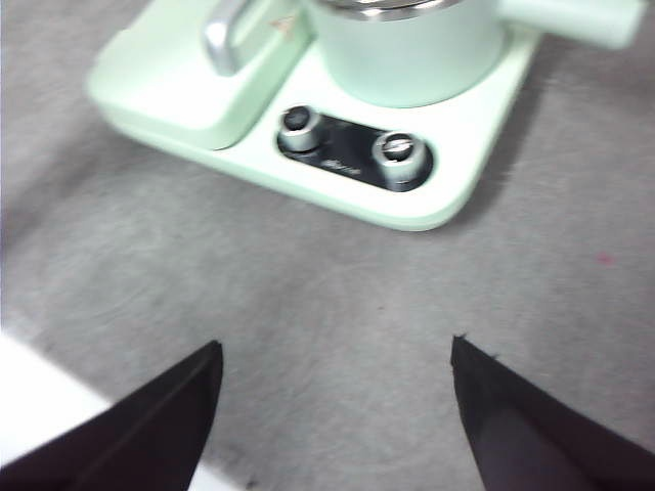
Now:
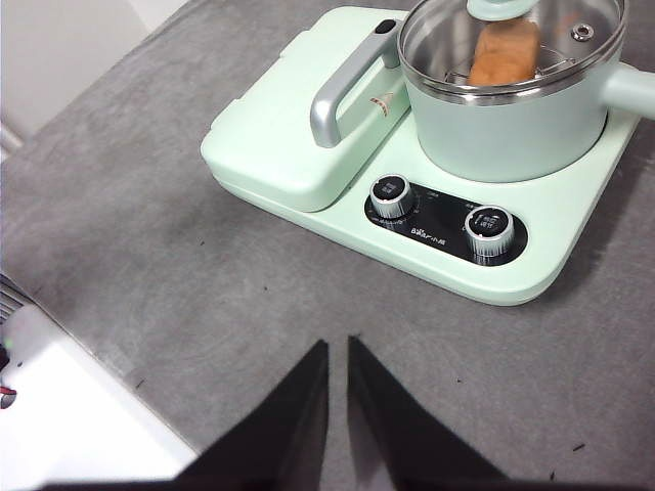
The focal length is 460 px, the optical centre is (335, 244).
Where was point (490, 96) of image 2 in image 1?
[393, 10]
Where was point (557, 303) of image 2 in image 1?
[469, 224]
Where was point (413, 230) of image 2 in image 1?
[326, 162]
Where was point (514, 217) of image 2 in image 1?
[423, 141]
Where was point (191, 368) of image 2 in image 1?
[105, 327]
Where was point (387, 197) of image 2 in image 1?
[297, 128]
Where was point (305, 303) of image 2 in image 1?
[222, 248]
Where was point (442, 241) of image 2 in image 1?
[355, 171]
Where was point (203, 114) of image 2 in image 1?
[90, 52]
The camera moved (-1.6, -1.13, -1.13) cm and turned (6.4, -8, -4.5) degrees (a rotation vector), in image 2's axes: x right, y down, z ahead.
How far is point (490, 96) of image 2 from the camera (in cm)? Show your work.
Same point in image 1: (393, 10)
Lens distortion: small
Without the rotation = (393, 10) rotated by (-6.4, 8, 4.5) degrees = (471, 73)
Shift in y = 73 - 96 = -23 px
Pixels from centre = 73 - 244 = -171 px
Depth = (focal length · move down - pixels from centre · move ahead) / shift = (460 · (-1.13) - (-171) · (-1.13)) / (-23) = (-519.8 - 193.23) / (-23) = -713.03 / (-23) = 31.0 cm
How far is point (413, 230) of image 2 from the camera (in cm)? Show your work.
Same point in image 1: (326, 162)
Lens distortion: small
Without the rotation = (326, 162) rotated by (-6.4, 8, 4.5) degrees = (395, 216)
Shift in x = 395 - 413 = -18 px
Pixels from centre = 395 - 335 = 60 px
Depth = (focal length · move right - pixels from centre · move ahead) / shift = (460 · (-1.6) - 60 · (-1.13)) / (-18) = (-736 - (-67.8)) / (-18) = -668.2 / (-18) = 37.1 cm
